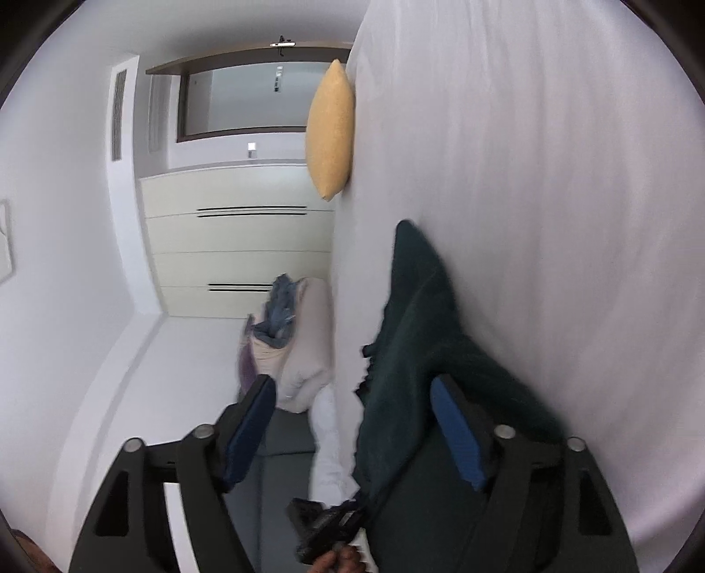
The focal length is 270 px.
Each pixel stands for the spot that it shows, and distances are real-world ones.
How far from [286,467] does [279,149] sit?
2.56 meters

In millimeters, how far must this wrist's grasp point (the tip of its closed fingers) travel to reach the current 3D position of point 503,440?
78

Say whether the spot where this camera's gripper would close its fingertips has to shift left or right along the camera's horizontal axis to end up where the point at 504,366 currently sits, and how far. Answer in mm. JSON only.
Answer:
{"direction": "right", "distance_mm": 76}

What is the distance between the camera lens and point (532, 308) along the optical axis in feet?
0.33

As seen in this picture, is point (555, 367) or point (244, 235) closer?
point (555, 367)

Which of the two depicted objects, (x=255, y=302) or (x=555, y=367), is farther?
(x=255, y=302)

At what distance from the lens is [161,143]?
1825mm

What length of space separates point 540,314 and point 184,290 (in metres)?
2.84

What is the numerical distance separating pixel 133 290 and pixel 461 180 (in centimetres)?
311.2

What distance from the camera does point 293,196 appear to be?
205.4cm

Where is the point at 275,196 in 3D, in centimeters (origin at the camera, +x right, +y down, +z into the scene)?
(-64.0, -88.1, 202.9)

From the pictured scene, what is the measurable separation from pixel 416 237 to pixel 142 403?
234.8cm

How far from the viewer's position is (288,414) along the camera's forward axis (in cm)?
156.9

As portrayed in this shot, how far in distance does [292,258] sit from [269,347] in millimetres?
1266

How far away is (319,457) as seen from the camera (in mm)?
1075

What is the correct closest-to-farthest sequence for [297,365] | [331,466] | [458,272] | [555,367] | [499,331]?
[555,367] < [499,331] < [458,272] < [331,466] < [297,365]

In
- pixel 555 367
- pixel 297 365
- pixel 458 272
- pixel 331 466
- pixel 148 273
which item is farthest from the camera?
pixel 148 273

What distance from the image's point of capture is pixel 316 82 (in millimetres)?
2522

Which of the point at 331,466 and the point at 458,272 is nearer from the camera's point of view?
the point at 458,272

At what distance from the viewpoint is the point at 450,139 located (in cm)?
16.0

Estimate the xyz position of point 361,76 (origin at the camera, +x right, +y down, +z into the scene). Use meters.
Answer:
(0.020, -0.522, 0.455)

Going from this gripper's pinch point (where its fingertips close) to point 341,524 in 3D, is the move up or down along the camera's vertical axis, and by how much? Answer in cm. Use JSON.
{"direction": "down", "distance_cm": 33.6}

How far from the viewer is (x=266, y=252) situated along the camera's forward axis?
2.27m

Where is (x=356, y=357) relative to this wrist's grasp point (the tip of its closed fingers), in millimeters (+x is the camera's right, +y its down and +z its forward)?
(6, 88, 496)

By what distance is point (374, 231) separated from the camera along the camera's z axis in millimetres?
441

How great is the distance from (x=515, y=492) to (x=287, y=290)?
150.2cm

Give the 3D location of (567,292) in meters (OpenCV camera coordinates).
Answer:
(0.081, -0.004, 0.079)
